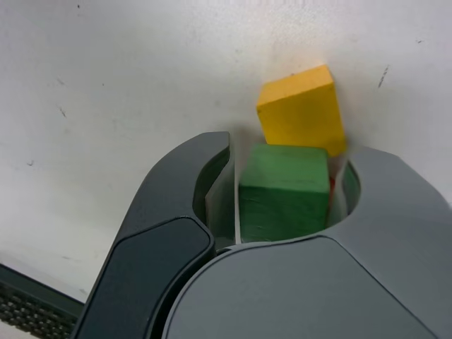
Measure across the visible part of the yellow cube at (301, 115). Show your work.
Actual size: about 4.0 cm
Edge pixels: (261, 124), (338, 108)
Size in the image = sqrt((338 - 261)^2 + (124 - 108)^2) = 79 px
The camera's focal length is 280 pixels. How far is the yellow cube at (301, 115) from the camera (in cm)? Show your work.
Depth = focal length * actual size / size in the image = 280 * 4.0 / 79 = 14.2 cm
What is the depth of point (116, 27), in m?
0.171
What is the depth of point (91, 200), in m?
0.266
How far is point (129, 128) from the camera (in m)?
0.211
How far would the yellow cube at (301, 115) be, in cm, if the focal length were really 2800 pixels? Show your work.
Depth = focal length * actual size / size in the image = 2800 * 4.0 / 79 = 141.8 cm
